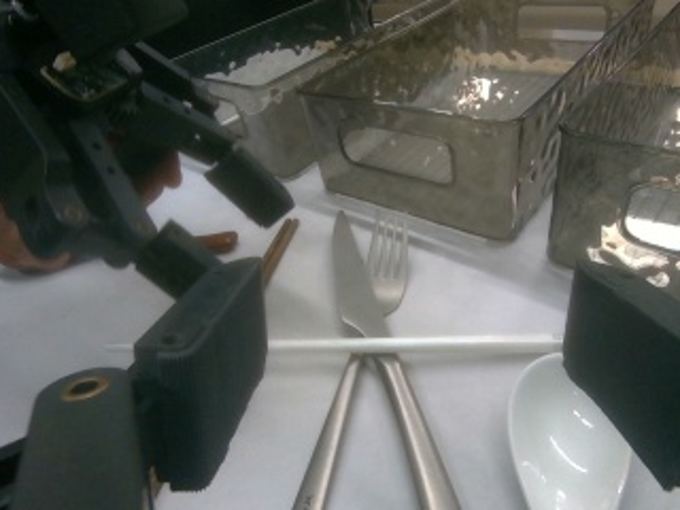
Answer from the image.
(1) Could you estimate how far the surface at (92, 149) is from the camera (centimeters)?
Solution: 16.4 centimeters or so.
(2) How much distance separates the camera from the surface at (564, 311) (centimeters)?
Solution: Maybe 21.9 centimeters.
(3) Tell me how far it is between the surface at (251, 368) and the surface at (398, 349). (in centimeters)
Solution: Around 13.5 centimeters, point to point.
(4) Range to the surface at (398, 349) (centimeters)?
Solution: Its depth is about 21.5 centimeters.
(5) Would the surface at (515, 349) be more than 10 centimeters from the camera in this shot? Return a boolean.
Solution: true
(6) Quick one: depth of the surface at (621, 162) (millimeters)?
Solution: I'd say 179 millimeters.
